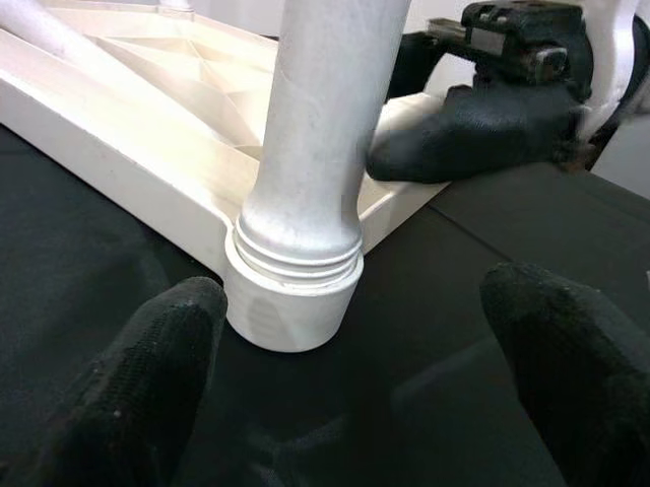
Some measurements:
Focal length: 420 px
the socket at x=293, y=294 / the point at x=402, y=412 distance (centimetres) = 6.6
deeper of the socket at x=293, y=294 and the point at x=630, y=463 = socket at x=293, y=294
which farther the point at x=96, y=217 or the point at x=627, y=347 = point at x=96, y=217
the point at x=450, y=109 range from camera (centimetres) = 12.3
the point at x=578, y=25 depth (from camera) (centimetres) = 15.4
estimated 3D distance, the point at x=630, y=463 to the point at x=578, y=25 (centimetres) = 15.6
camera-to-point at x=402, y=412 distance (centimetres) = 16.3
